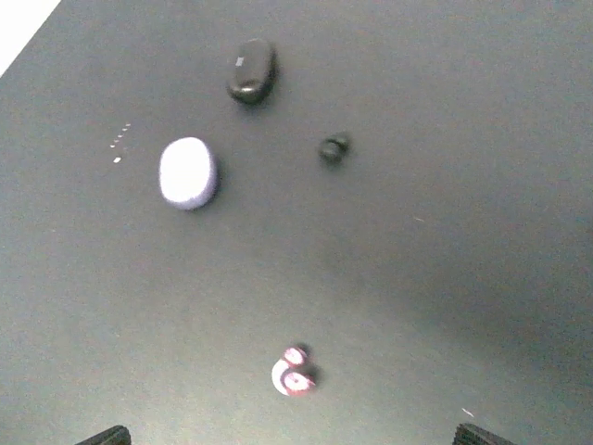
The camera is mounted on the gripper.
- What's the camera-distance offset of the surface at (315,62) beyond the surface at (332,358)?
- About 10.5 centimeters
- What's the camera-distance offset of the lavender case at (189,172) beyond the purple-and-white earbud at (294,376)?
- About 7.2 centimeters
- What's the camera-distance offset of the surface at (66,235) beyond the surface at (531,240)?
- About 11.0 centimeters
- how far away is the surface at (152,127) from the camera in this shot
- About 39.1 centimeters
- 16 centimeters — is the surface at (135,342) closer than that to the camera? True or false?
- False
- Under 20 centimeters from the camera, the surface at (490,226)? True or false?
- False
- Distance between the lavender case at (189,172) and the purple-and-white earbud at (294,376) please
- About 17.5 centimeters
